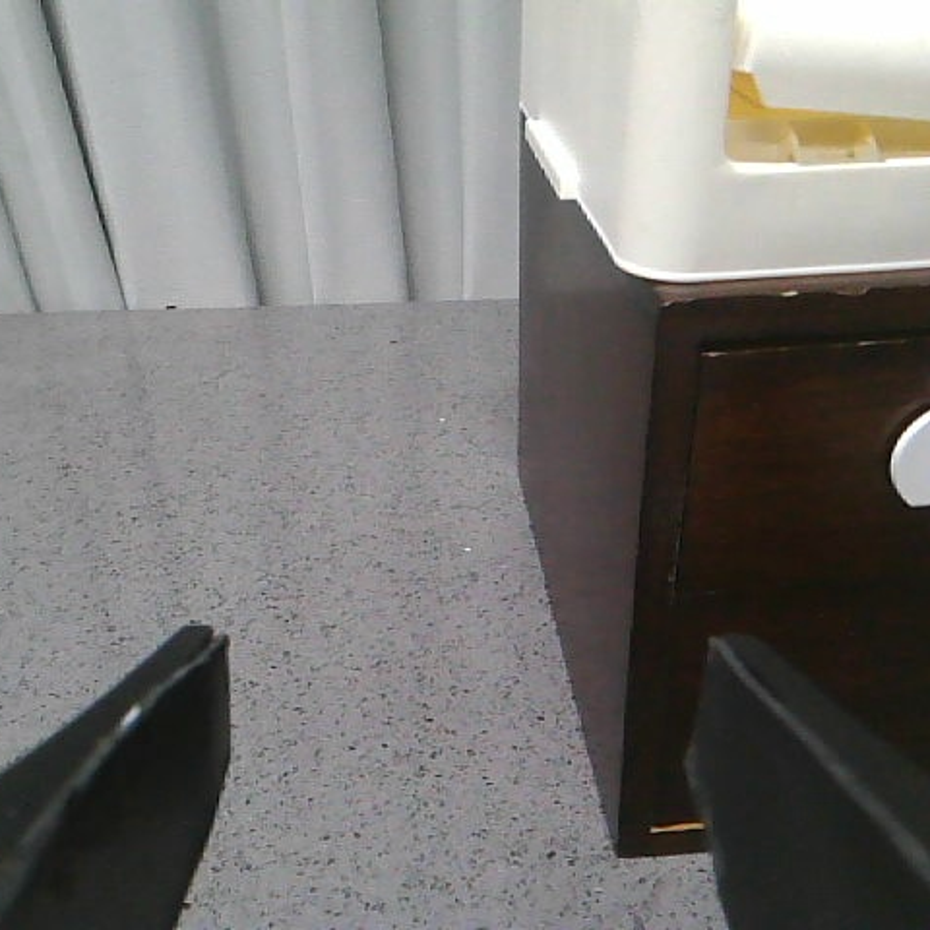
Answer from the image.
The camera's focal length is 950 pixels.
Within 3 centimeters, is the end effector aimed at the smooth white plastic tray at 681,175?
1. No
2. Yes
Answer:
1
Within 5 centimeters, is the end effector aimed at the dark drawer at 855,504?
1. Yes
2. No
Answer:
2
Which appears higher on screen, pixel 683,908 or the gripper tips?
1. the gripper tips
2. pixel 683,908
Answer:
1
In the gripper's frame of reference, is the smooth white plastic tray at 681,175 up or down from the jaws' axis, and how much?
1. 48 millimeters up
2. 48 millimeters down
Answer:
1
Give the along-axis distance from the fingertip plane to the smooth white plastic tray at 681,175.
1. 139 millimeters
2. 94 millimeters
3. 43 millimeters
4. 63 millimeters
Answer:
1
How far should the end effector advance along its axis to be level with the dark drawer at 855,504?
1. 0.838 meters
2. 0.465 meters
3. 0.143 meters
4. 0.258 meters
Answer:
3
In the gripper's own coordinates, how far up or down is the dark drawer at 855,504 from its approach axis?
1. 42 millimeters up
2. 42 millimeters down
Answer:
2
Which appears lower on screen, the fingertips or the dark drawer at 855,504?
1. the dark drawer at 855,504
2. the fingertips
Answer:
2
